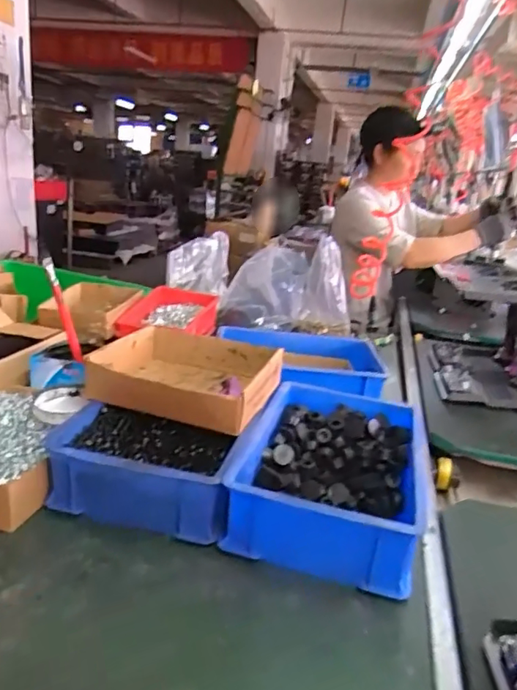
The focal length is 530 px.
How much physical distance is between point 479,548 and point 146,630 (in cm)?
34.0

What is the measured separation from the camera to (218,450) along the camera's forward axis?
0.629 metres

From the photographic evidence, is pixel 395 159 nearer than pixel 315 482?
No

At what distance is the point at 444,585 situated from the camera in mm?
529

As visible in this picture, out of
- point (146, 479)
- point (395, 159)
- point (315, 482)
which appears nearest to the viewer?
point (146, 479)

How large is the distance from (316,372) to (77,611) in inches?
20.19

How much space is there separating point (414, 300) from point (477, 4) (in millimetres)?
1438

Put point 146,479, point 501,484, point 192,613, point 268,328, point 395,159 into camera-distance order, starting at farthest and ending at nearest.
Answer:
1. point 395,159
2. point 268,328
3. point 501,484
4. point 146,479
5. point 192,613

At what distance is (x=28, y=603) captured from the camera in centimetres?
46.9

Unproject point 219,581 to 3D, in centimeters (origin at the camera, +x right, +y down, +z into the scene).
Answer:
(-3.8, 22.7, 51.0)

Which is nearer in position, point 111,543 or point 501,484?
point 111,543

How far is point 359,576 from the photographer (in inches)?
20.27

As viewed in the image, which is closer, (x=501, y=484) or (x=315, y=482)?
(x=315, y=482)

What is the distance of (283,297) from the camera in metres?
1.172

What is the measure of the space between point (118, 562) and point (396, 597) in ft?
0.892

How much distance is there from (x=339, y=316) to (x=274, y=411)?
1.677ft

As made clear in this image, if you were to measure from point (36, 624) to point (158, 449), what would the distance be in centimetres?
24.1

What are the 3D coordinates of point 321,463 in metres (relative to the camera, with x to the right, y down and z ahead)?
(0.078, 0.147, 0.661)

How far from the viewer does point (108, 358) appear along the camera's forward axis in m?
0.704

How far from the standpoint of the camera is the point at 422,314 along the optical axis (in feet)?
5.389

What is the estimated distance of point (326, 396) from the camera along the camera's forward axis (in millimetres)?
773

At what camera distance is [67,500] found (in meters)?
0.589

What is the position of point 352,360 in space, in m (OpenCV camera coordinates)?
(0.175, 0.029, 0.991)
